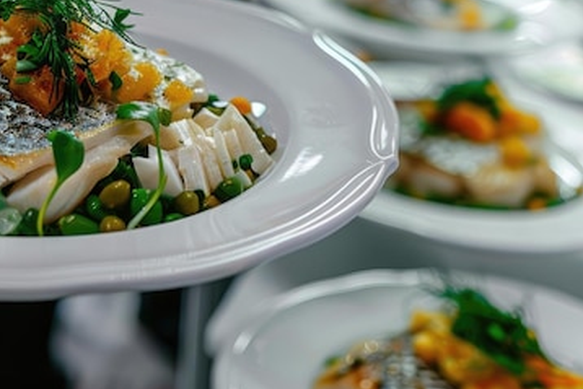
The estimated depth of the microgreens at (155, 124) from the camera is 0.578m.
